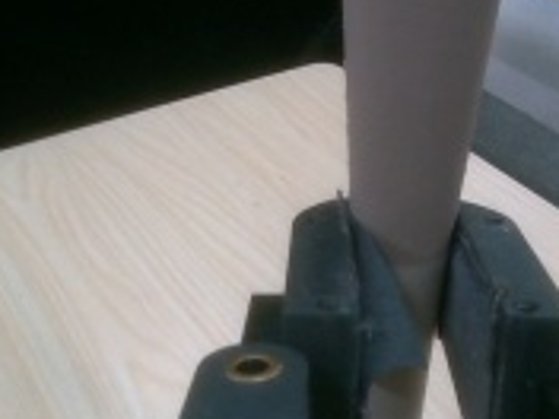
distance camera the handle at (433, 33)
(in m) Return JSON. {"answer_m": 0.070}
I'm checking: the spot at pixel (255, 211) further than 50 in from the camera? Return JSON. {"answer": false}
